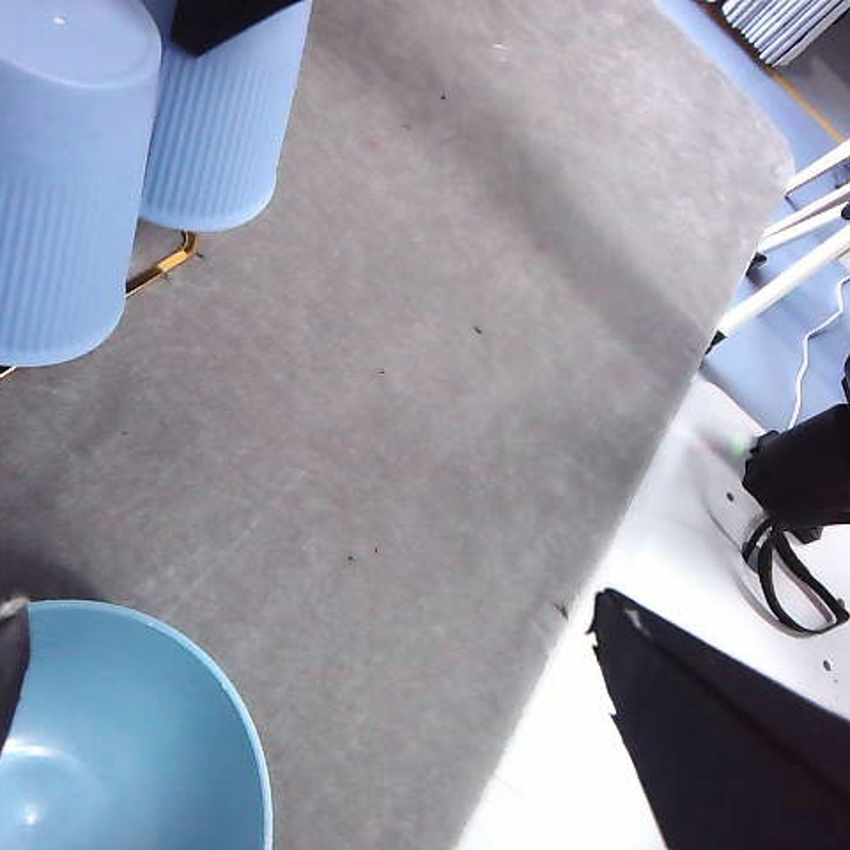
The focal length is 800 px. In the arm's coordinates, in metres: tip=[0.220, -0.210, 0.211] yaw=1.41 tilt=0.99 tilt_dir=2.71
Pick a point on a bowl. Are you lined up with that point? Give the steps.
Bowl: at (115, 742)
Going straight down, the gripper lands at: (112, 794)
Gap right in the picture ≈ -0.001 m
Gap up in the picture ≈ 0.014 m
Picture right, in the arm's axes = (cos(yaw), sin(yaw)) = (cos(1.41), sin(1.41)) = (0.160, 0.987)
Picture up, in the arm's axes = (-sin(yaw), cos(yaw)) = (-0.987, 0.160)
Move = gap right · picture right + gap up · picture up = -0.001 · (0.160, 0.987) + 0.014 · (-0.987, 0.160) = (-0.014, 0.001) m
Target = tip + move = (0.220, -0.210) + (-0.014, 0.001) = (0.206, -0.209) m
Distance to move = √((-0.014)² + 0.001²) = 0.014 m
Lined up (within 0.02 m)? 0.014 < 0.02, so yes
